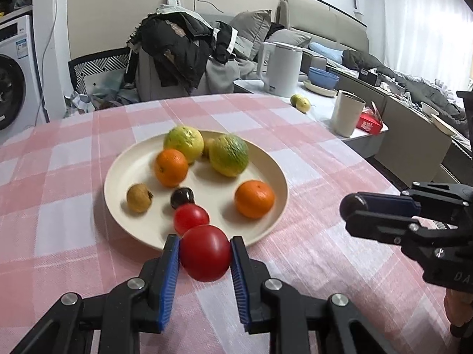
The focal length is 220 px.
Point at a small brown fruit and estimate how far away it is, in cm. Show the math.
Position in the image: (139, 197)
Endpoints: (139, 183), (139, 215)
Span in pixels = 215 - 183 = 32 px
True span ~ 3.2 cm
Distance = focal length * true span / span in pixels = 220 * 3.2 / 32 = 22.0 cm
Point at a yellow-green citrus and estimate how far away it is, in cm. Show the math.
Position in the image: (184, 141)
Endpoints: (168, 132), (202, 152)
Span in pixels = sqrt((202 - 168)**2 + (152 - 132)**2) = 39 px
True span ~ 4.8 cm
Distance = focal length * true span / span in pixels = 220 * 4.8 / 39 = 27.1 cm
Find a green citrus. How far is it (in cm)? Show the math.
Position in the image: (229, 155)
Endpoints: (222, 133), (235, 177)
Span in pixels = sqrt((235 - 222)**2 + (177 - 133)**2) = 46 px
True span ~ 5.4 cm
Distance = focal length * true span / span in pixels = 220 * 5.4 / 46 = 25.8 cm
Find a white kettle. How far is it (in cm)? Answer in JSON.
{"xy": [281, 69], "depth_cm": 77.0}
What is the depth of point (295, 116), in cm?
45.2
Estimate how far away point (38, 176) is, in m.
0.26
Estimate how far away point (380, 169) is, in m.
0.93
